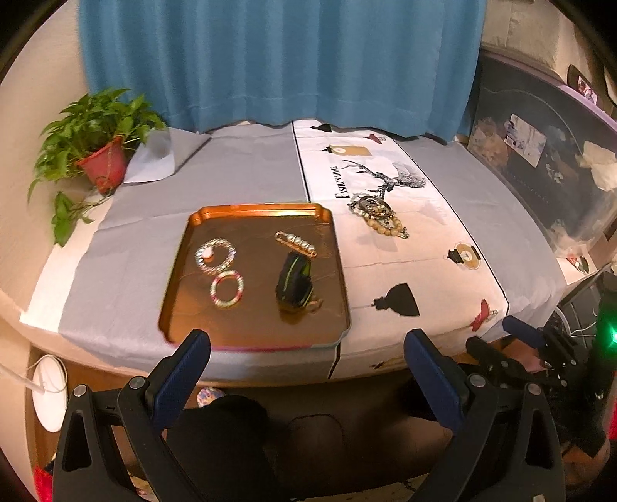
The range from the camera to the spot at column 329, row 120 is 0.644 m.
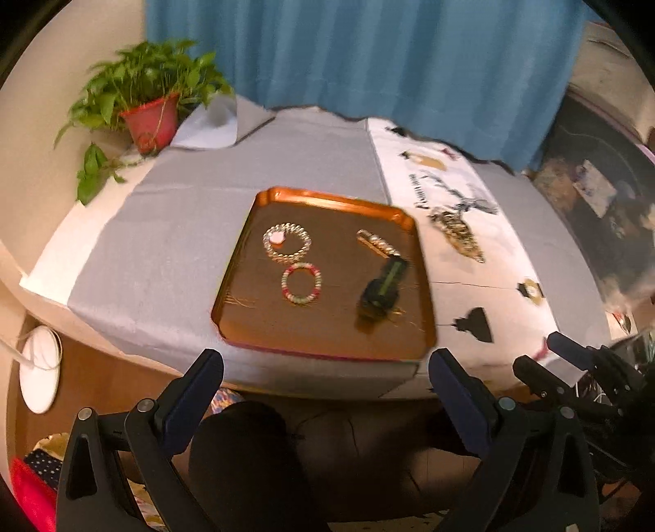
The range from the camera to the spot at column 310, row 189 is 0.415 m.
